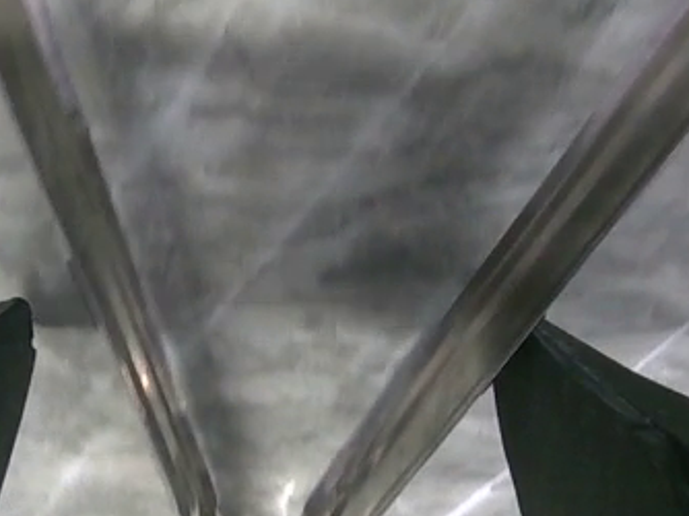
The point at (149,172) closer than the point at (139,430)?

yes

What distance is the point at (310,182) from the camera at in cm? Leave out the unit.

13

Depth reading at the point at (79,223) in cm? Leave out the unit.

14

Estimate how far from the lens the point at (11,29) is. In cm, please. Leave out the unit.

12

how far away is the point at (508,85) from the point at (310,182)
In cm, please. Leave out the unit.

4

